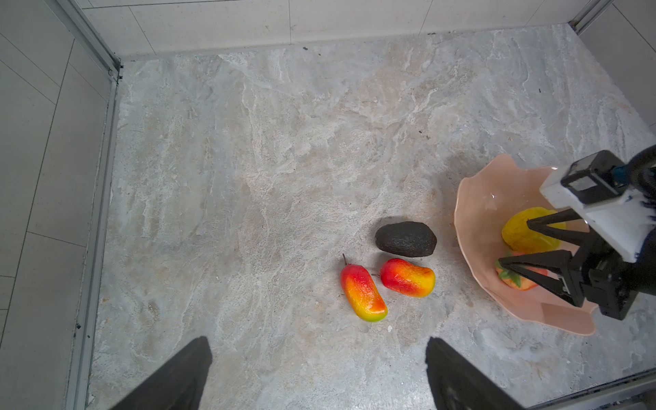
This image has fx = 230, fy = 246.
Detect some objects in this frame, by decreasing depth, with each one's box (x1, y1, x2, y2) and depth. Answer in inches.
pink scalloped bowl: [454, 154, 597, 336], 16.1 in
dark avocado: [375, 221, 437, 257], 13.9 in
red yellow mango: [380, 258, 436, 298], 13.2 in
red yellow mango: [341, 264, 388, 322], 12.6 in

